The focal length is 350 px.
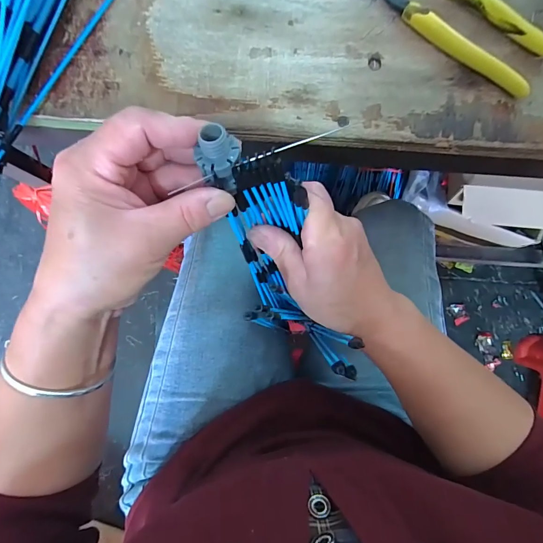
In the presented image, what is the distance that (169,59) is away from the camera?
0.266m

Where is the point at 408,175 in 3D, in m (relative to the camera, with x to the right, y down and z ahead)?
(0.333, -0.227, 0.850)

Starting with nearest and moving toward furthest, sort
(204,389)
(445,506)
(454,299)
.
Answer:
(445,506)
(204,389)
(454,299)

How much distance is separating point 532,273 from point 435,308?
0.881 m

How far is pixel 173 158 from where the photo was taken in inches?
7.84

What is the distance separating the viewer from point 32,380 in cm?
19.0

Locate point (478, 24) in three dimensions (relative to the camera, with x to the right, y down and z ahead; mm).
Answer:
(155, -183, 267)

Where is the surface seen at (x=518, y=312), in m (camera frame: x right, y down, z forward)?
(0.736, 0.127, 1.012)

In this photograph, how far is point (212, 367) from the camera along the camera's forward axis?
1.167 feet

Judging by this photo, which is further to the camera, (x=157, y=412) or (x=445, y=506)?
(x=157, y=412)

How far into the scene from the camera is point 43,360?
7.39 inches

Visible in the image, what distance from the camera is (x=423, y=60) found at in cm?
26.4

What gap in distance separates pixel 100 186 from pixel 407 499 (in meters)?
0.218

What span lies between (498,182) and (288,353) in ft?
1.919

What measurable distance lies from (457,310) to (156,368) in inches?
36.04

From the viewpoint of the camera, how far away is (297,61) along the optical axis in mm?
266

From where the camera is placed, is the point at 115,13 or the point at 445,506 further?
the point at 115,13

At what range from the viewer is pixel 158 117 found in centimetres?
17.0

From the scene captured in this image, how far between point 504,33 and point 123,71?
0.282 meters

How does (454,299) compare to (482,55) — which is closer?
(482,55)

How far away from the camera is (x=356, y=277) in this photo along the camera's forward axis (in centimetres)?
21.3

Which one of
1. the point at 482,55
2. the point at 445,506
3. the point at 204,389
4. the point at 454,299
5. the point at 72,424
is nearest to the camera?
the point at 445,506

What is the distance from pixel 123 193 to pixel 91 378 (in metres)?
0.117
